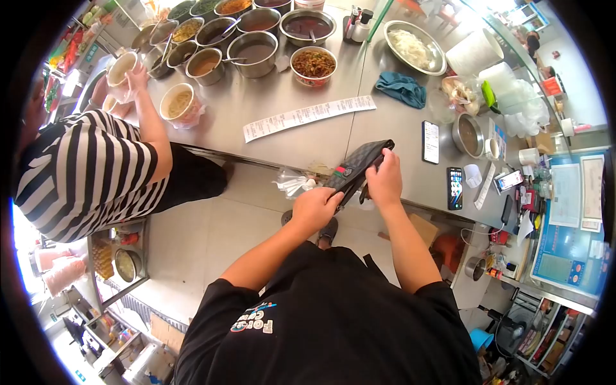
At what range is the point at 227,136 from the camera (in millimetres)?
693

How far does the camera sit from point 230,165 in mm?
1248

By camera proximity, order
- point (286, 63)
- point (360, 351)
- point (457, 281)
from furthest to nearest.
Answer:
point (457, 281), point (286, 63), point (360, 351)

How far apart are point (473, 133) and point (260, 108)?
884mm

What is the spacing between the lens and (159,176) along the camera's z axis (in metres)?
0.33

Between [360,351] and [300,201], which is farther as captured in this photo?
[300,201]

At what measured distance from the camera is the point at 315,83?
549 mm

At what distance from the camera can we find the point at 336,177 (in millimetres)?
504

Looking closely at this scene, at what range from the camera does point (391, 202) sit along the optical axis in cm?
40.3

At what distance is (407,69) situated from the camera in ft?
2.19

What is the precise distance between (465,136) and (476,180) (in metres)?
0.19

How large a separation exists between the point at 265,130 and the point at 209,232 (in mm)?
1059

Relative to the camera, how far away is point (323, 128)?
0.58 m

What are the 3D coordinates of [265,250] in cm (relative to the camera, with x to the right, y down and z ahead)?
(-9.4, 9.9, 36.1)

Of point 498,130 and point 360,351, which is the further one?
point 498,130

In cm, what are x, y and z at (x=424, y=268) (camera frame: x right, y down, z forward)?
(22.0, 14.0, 33.4)

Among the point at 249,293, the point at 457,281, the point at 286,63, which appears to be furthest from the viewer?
the point at 457,281

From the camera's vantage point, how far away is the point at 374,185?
421 mm

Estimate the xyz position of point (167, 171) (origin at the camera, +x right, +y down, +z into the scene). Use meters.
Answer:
(-0.338, -0.060, 0.362)

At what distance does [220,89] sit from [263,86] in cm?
17.3

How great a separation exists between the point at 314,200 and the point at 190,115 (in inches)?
18.02

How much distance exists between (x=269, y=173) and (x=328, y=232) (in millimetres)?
563

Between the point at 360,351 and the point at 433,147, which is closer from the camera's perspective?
the point at 360,351
